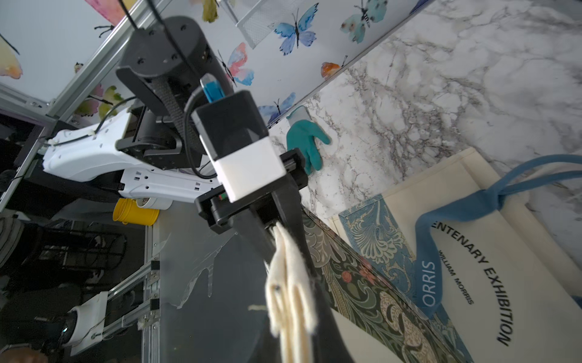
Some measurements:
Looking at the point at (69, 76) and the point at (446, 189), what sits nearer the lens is the point at (446, 189).
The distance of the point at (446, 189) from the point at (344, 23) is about 20 inches.
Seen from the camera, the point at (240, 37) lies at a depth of 21 inches.
